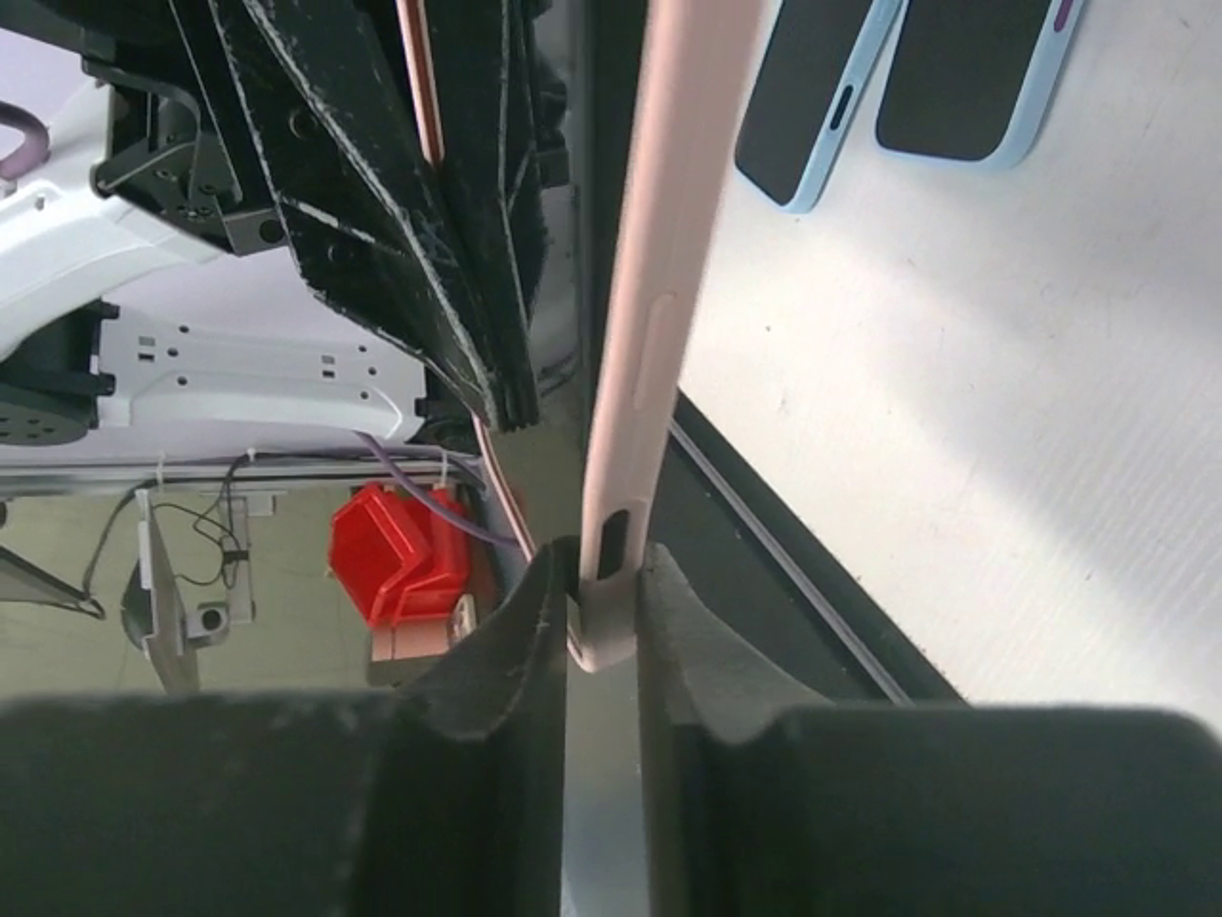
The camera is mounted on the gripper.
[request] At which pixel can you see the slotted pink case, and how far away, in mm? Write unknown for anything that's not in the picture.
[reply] (650,285), 82 mm
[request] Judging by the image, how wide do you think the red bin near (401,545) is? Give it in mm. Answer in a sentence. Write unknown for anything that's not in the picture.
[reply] The span of the red bin near (401,545) from edge to edge is 189 mm.
